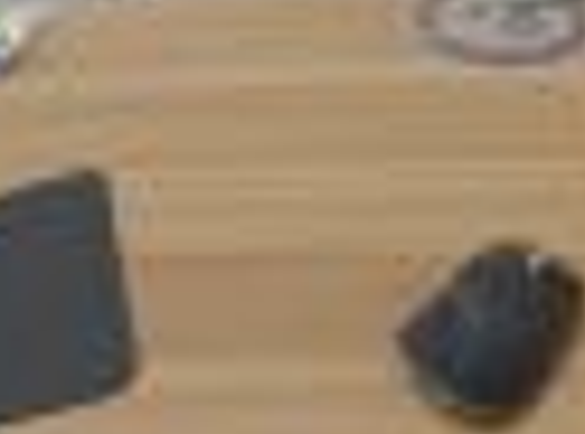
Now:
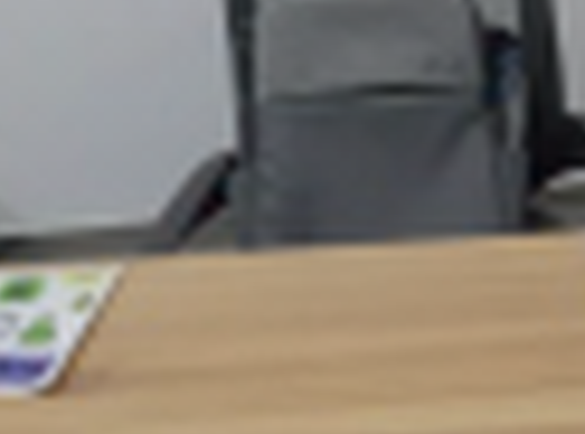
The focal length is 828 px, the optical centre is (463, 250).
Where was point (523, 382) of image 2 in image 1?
[340, 58]
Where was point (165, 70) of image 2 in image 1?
out of view
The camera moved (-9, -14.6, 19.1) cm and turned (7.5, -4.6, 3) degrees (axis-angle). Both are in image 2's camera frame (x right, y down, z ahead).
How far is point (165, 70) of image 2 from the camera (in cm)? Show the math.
In image 1: out of view, so can't triangulate
Estimated depth ≈ 169.6 cm
